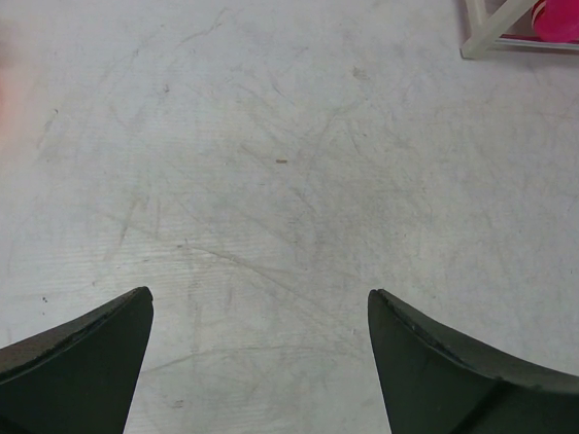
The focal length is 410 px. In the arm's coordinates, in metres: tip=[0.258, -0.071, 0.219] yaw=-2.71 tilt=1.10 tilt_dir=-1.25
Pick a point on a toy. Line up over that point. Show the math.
Toy: at (559, 20)
Where the gripper would land: (221, 317)
Error right in the picture ~ 0.308 m
Error up in the picture ~ 0.286 m
Picture right, in the arm's axes = (cos(yaw), sin(yaw)) = (cos(-2.71), sin(-2.71)) = (-0.908, -0.418)
Picture up, in the arm's axes = (-sin(yaw), cos(yaw)) = (0.418, -0.908)
Move = error right * picture right + error up * picture up = 0.308 * (-0.908, -0.418) + 0.286 * (0.418, -0.908) = (-0.160, -0.388) m
Goal = tip + move = (0.258, -0.071) + (-0.160, -0.388) = (0.098, -0.459) m
Length of the move = sqrt((-0.160)**2 + (-0.388)**2) = 0.420 m
Already lined up (within 0.02 m)? 0.420 >= 0.02, so no
